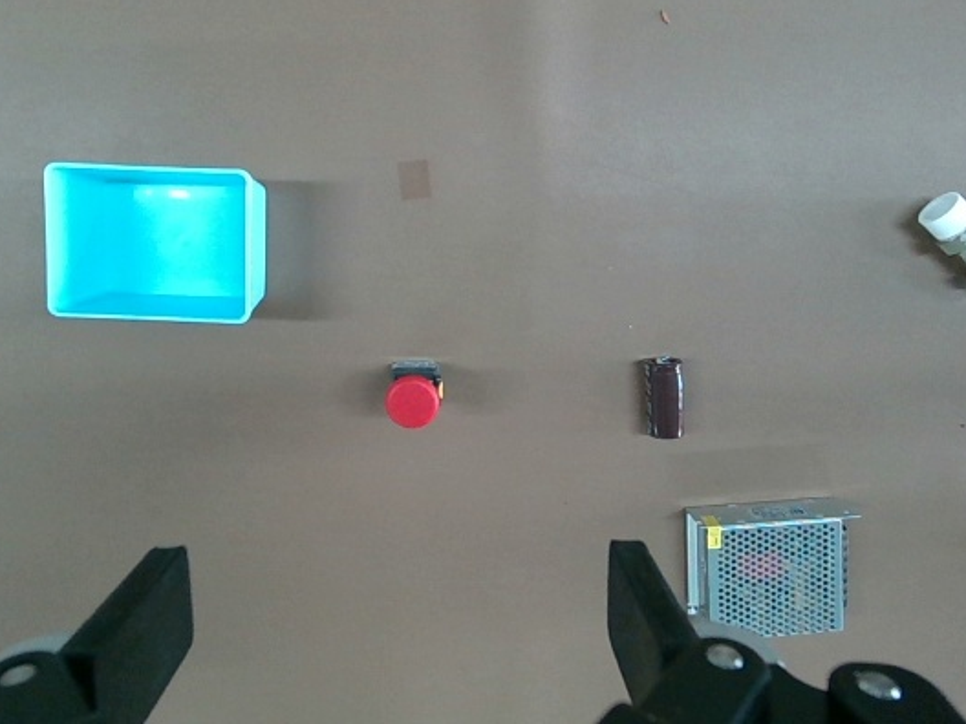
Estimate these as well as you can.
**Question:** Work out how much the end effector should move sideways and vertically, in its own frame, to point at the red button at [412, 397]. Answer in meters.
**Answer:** 0.016 meters to the left, then 0.044 meters down.

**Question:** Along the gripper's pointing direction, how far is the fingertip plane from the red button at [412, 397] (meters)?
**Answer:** Approx. 0.348 meters.

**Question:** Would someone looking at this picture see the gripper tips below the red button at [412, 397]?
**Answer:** Yes.

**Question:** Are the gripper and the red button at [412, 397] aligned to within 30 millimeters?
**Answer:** no

